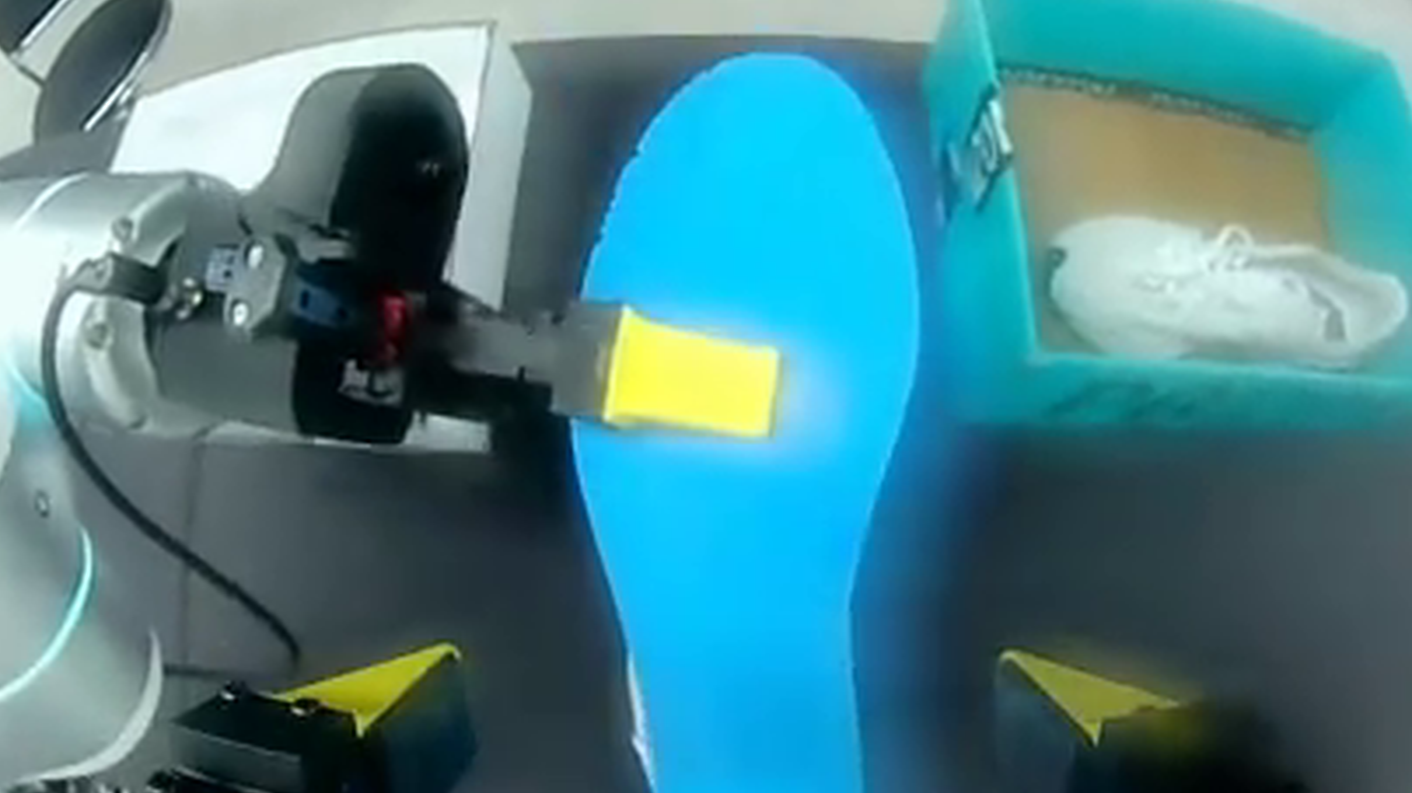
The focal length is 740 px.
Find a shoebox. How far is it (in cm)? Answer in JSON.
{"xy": [1092, 92], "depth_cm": 52.7}
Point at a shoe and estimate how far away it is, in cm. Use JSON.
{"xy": [1137, 284], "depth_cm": 42.8}
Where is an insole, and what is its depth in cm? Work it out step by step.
Position in the image: (756, 221)
Edges: (581, 486), (870, 506)
Apparent span = sqrt((870 - 581)**2 + (506 - 486)**2) = 290 px
Actual span ~ 7.3 cm
Distance from the camera = focal length * actual span / apparent span = 740 * 7.3 / 290 = 18.6 cm
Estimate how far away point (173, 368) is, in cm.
16.6
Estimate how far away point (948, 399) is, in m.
0.488
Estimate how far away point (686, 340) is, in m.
0.170
